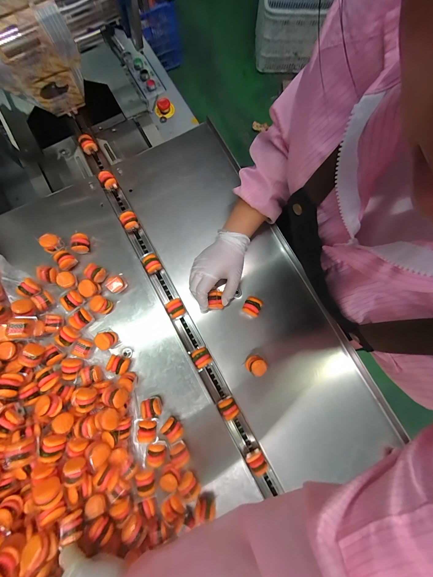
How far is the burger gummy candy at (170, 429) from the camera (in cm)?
40.3
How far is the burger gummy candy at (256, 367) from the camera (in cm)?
42.3
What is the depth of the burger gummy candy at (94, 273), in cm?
44.5
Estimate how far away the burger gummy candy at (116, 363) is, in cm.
41.9
